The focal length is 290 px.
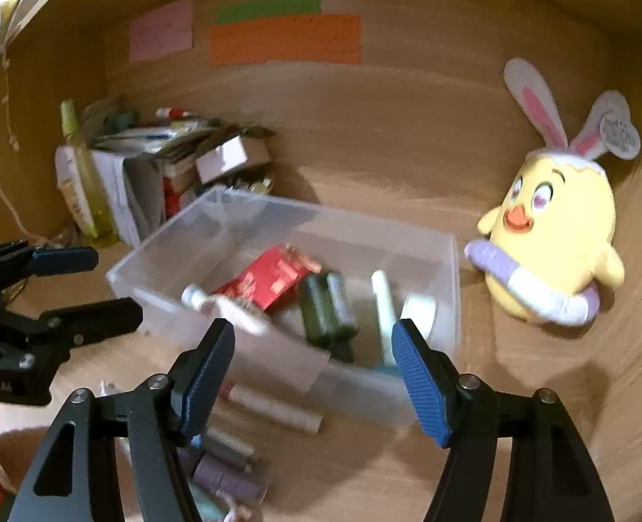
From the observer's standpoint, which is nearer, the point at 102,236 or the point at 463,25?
the point at 463,25

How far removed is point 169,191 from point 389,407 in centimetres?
34.8

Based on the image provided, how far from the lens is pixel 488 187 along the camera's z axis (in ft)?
1.036

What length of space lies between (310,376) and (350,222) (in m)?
0.154

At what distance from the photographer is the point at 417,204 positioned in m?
0.363

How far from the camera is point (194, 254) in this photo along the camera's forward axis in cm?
28.4

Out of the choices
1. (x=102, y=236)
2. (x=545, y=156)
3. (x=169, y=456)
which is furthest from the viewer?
(x=102, y=236)

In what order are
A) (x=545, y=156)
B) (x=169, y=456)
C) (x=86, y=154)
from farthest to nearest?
(x=86, y=154)
(x=545, y=156)
(x=169, y=456)

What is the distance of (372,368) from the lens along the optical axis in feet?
0.730

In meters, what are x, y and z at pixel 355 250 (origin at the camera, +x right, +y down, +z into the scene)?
(0.035, -0.011, 0.289)

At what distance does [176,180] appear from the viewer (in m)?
0.324

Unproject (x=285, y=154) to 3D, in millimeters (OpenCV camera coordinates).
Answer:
(-48, -145, 373)

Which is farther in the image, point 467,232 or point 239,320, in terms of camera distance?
point 467,232

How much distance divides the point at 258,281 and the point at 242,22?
1.078 feet

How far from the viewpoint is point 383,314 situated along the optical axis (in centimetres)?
24.8

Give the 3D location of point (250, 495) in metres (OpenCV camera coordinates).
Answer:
(-0.041, 0.142, 0.128)

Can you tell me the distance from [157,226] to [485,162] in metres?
0.430

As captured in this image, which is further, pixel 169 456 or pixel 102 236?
pixel 102 236

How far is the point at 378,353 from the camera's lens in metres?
0.237

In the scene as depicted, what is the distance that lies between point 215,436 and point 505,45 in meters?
0.449

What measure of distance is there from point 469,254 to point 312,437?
22.8 centimetres

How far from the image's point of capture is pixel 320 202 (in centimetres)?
40.2

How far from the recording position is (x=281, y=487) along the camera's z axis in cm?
14.7
